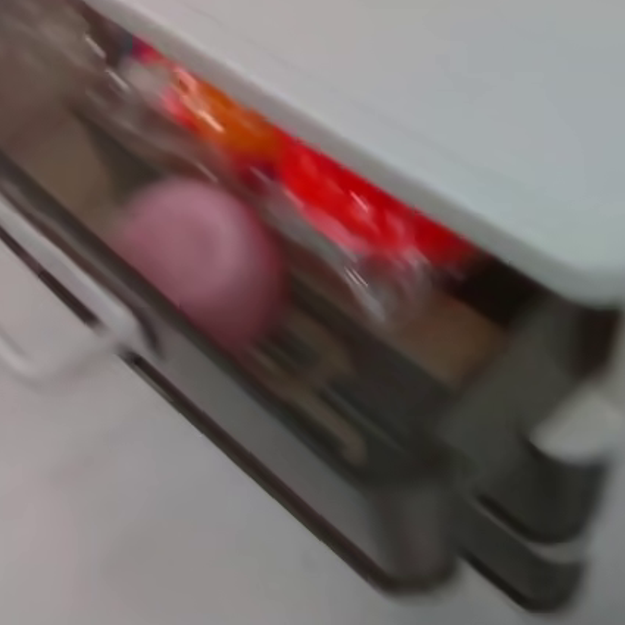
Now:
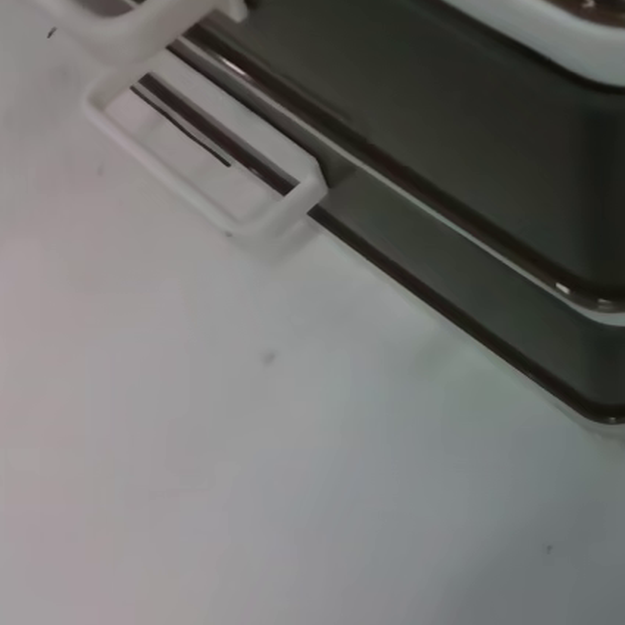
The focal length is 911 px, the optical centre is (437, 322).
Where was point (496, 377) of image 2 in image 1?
[472, 592]
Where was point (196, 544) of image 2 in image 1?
out of view
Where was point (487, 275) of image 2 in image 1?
[476, 527]
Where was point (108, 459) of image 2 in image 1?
out of view
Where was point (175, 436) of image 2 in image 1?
out of view
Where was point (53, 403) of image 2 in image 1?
[153, 597]
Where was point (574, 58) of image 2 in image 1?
[543, 449]
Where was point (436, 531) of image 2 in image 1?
out of view
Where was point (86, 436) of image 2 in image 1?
[176, 622]
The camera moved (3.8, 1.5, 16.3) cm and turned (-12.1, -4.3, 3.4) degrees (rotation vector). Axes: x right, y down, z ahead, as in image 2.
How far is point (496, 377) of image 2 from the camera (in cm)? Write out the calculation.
In image 1: (472, 592)
Lens distortion: small
Without the rotation = (472, 592) rotated by (12.1, 4.3, -3.4) degrees = (548, 389)
Parallax in x = 548 - 496 = 52 px
Pixels from centre = 548 - 437 = 111 px
Depth = (focal length * move right - pixels from centre * move ahead) / parallax = (911 * 3.8 - 111 * 16.3) / 52 = (3461.8 - 1809.3) / 52 = 1652.5 / 52 = 31.8 cm
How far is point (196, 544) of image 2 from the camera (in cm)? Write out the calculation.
In image 1: out of view, so can't triangulate
Depth ~ 31.7 cm
